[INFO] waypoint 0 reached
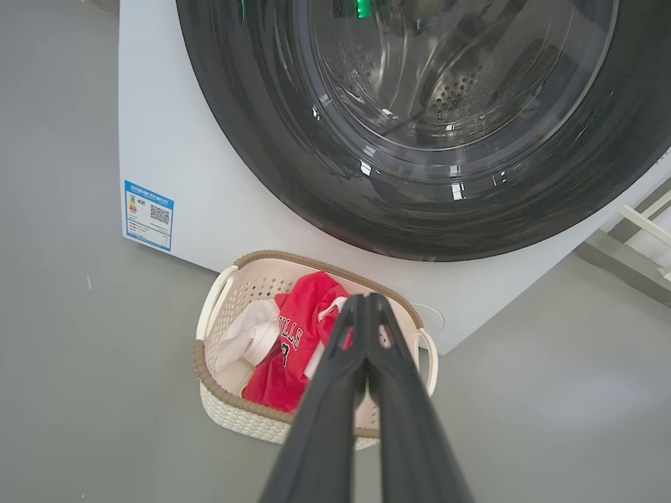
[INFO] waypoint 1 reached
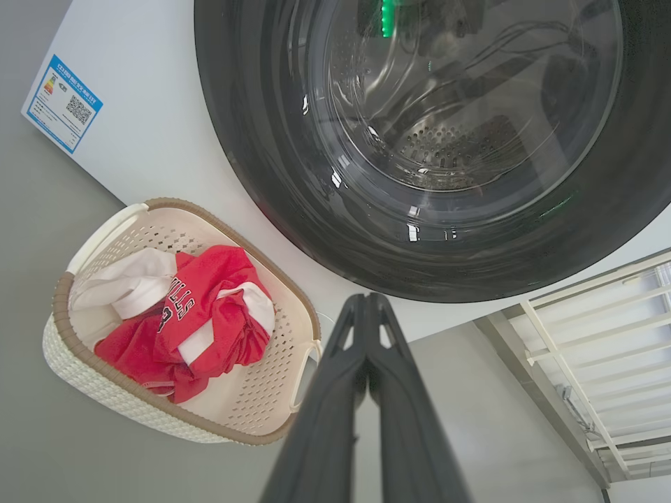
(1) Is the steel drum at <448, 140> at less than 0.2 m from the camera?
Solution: no
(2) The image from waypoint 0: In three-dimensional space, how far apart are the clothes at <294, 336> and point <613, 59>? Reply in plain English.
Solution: Going straight from the clothes at <294, 336> to point <613, 59> covers 0.483 m.
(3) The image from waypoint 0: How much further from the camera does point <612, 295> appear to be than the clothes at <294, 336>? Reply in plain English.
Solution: The range offset of point <612, 295> beyond the clothes at <294, 336> is 0.788 m.
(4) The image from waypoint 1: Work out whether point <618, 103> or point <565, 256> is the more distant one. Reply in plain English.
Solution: Of point <618, 103> and point <565, 256>, the more distant from the viewpoint is point <565, 256>.
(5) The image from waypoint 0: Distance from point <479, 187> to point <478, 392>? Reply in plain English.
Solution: The distance from point <478, 392> to point <479, 187> is 0.483 m.
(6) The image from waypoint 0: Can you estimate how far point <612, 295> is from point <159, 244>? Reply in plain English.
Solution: Taking depth into account, point <159, 244> and point <612, 295> are 1.601 m apart.
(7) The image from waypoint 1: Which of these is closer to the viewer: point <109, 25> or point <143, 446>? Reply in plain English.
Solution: Comparing how far point <109, 25> and point <143, 446> are from the camera, the nearer is point <109, 25>.
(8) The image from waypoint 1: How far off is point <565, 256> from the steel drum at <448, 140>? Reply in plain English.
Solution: Point <565, 256> lies at a distance from the steel drum at <448, 140> of about 0.197 m.
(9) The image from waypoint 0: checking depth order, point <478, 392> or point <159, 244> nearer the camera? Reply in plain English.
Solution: Of point <478, 392> and point <159, 244>, the shallower in depth is point <159, 244>.
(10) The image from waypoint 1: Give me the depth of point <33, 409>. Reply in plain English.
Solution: The camera's distance to point <33, 409> comes out to 0.372 m.
